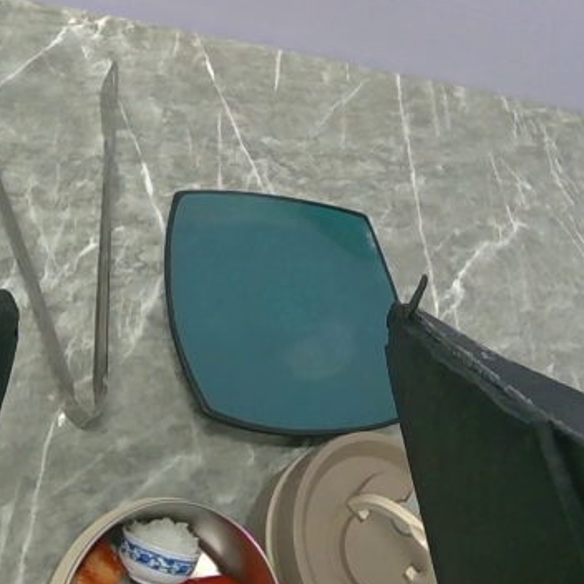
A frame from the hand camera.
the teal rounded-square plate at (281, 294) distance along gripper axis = 184mm
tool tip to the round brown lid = 240mm
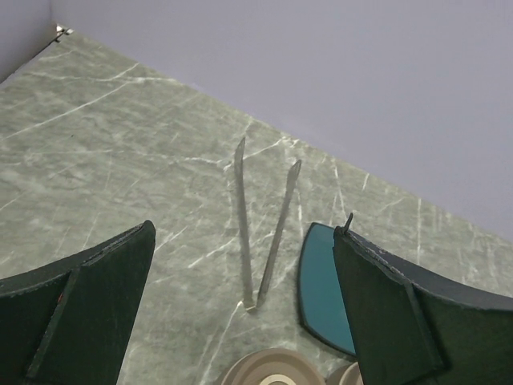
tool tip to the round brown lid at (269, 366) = 220mm
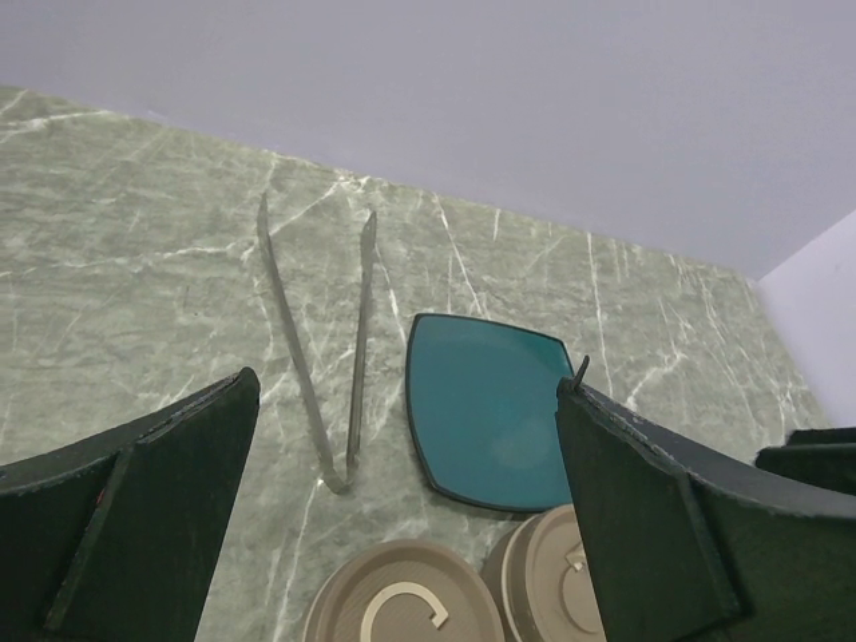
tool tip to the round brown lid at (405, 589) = 204mm
